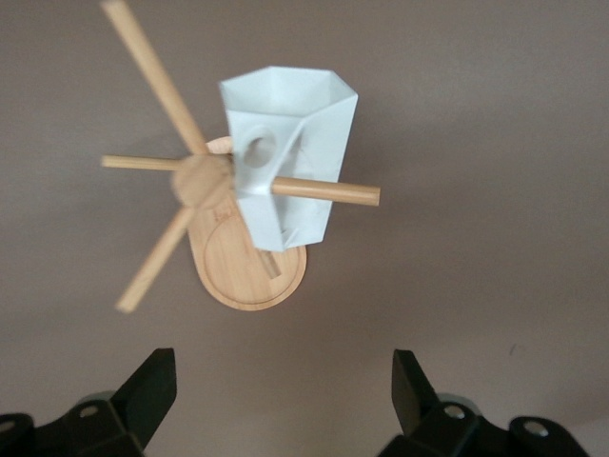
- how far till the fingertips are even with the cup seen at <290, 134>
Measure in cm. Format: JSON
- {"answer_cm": 4.2}
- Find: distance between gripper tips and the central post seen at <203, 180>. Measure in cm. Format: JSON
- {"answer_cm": 9.3}
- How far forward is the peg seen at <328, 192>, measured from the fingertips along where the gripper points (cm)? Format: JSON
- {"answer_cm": 3.7}
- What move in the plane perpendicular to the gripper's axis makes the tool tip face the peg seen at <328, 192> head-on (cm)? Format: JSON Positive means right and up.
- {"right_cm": 2.1, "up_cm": 8.0}
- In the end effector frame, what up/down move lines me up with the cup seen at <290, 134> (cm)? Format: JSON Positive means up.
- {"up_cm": 11.1}
